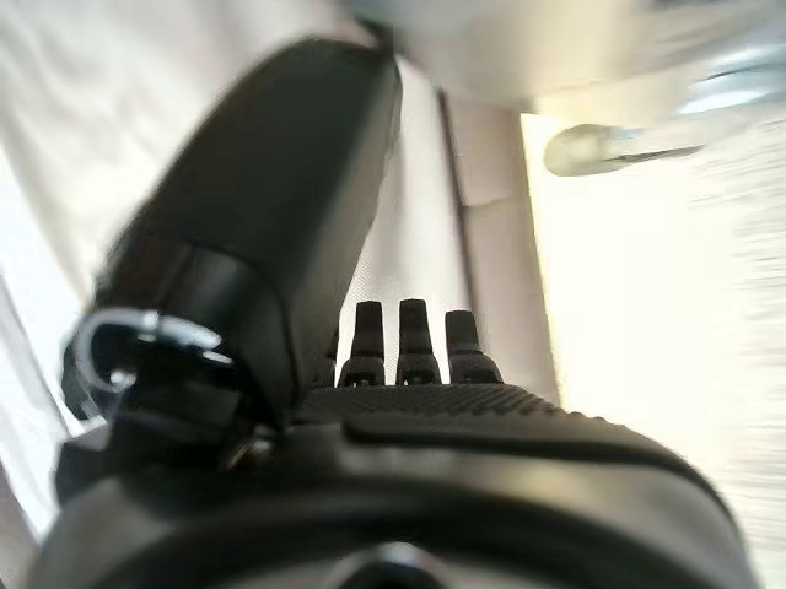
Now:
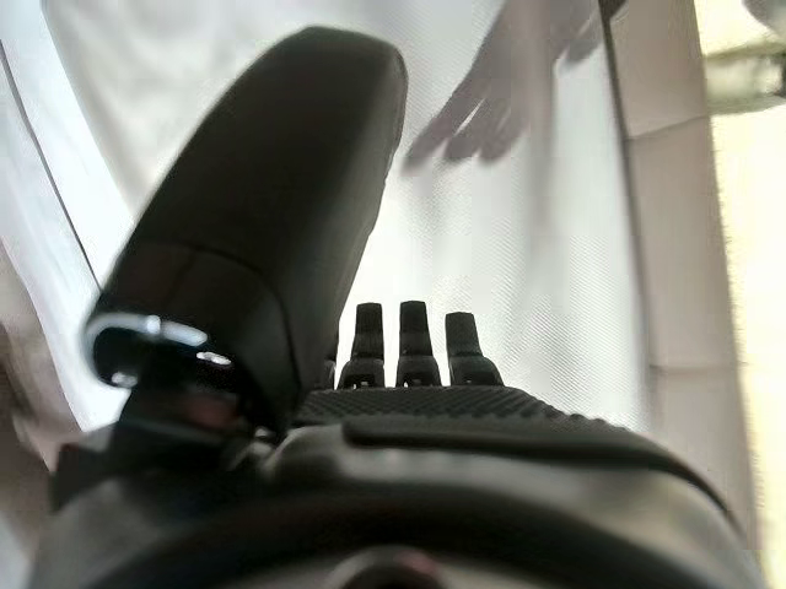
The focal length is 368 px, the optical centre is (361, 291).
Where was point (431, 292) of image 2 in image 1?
hidden
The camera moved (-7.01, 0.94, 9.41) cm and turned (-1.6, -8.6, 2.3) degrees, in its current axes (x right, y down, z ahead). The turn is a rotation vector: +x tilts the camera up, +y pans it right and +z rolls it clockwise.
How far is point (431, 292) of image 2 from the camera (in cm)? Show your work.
Same point in image 1: hidden, so can't triangulate
Depth by eye ≈ 28.9 cm
